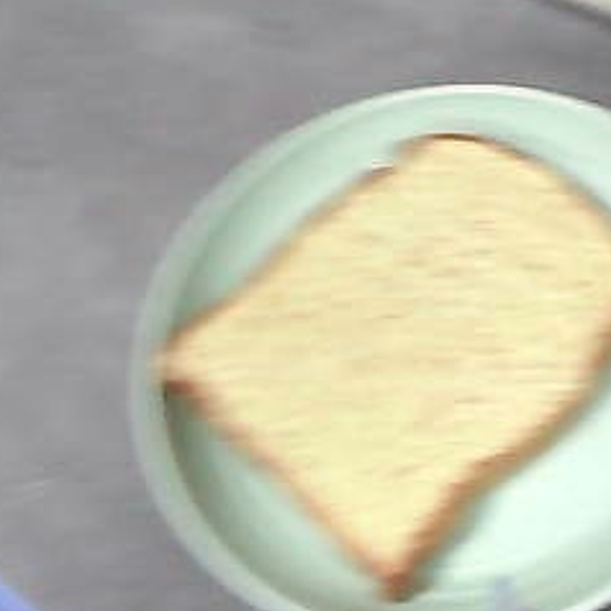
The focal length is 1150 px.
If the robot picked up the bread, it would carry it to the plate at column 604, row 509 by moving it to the right in the frame.
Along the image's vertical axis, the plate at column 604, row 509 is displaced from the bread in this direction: down.
